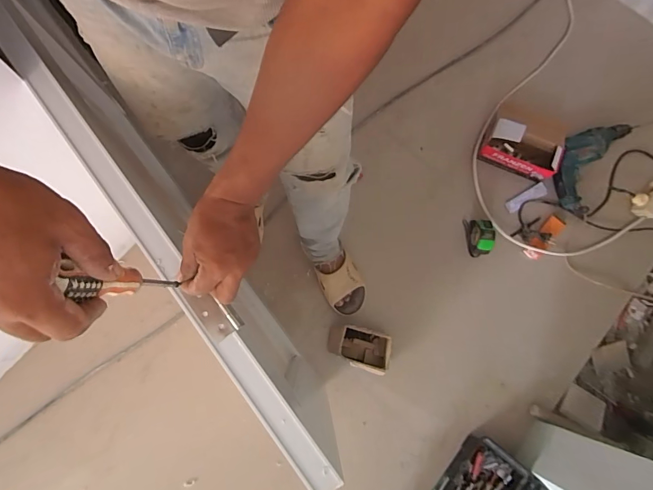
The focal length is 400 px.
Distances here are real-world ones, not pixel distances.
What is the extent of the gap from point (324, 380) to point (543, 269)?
26.06 inches

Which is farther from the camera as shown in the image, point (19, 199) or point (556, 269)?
point (556, 269)

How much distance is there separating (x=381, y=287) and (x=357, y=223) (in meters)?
0.19

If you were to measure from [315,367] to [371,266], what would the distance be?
0.31m

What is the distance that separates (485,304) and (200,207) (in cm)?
92.3

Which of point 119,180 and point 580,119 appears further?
point 580,119

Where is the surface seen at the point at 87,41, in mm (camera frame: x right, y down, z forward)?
(-305, -259, 482)

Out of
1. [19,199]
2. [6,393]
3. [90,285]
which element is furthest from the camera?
[6,393]

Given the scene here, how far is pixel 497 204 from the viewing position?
46.03 inches

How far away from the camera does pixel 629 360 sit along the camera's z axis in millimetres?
1115

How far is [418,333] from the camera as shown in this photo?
1.10 meters

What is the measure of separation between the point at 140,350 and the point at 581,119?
4.894 ft

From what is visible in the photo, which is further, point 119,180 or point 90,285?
point 119,180

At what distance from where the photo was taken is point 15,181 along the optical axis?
20.8cm

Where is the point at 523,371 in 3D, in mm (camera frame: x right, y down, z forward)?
(498, 322, 1062)

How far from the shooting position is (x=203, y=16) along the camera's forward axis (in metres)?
0.38

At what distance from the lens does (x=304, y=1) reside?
11.32 inches

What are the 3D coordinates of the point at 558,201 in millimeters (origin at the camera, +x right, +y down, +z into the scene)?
(645, -121, 1179)

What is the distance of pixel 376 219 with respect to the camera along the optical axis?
1.15 m

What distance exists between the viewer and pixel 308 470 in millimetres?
427

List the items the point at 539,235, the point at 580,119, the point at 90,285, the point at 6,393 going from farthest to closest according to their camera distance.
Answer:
the point at 580,119
the point at 539,235
the point at 6,393
the point at 90,285

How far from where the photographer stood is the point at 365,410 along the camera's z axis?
1012mm

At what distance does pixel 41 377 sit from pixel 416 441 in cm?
94.8
